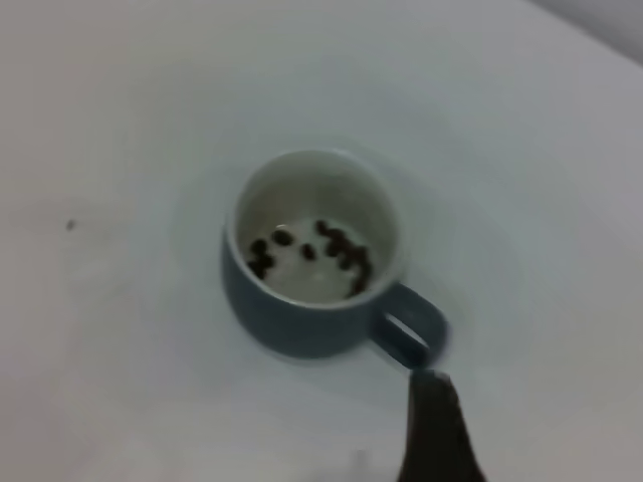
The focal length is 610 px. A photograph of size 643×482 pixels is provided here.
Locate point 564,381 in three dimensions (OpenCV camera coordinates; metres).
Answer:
(0.126, 0.069, 0.314)

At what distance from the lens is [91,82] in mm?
368

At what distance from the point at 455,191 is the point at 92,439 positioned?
0.762ft

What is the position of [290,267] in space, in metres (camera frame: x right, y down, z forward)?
(-0.013, 0.011, 0.325)

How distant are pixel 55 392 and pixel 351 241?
0.17 m

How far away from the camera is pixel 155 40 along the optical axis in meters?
0.38

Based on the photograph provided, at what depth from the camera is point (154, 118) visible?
0.36 metres

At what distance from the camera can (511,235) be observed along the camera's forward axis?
34.4 cm

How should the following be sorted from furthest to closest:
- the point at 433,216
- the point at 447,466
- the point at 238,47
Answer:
1. the point at 238,47
2. the point at 433,216
3. the point at 447,466

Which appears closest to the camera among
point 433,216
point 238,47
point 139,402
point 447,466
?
point 447,466

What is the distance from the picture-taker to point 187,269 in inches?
12.99

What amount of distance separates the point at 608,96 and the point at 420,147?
124mm

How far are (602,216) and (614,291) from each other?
45mm

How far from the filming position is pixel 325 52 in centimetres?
38.5

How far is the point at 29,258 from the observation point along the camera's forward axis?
0.33m

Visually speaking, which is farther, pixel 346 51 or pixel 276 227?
pixel 346 51

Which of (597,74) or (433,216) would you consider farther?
(597,74)

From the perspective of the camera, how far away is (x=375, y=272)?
32.3 centimetres

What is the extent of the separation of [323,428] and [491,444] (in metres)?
0.08

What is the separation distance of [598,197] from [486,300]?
0.312 feet

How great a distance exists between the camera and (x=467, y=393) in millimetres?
310

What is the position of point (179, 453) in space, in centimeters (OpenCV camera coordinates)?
(-6.6, 10.0, 29.5)

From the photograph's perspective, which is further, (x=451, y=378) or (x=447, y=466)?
(x=451, y=378)
